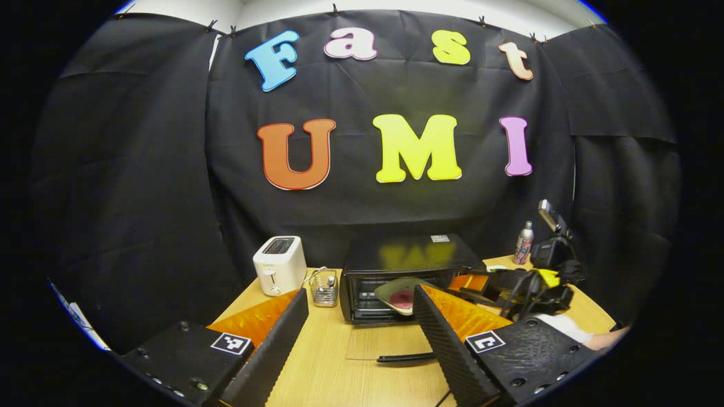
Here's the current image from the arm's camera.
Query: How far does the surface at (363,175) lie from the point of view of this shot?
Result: 29.8 inches
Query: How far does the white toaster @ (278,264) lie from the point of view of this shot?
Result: 20.9 inches
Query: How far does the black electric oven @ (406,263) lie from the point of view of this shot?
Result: 17.3 inches
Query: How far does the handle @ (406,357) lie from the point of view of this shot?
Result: 12.6 inches
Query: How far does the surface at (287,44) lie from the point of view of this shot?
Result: 25.7 inches
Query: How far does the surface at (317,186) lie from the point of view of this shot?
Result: 30.1 inches
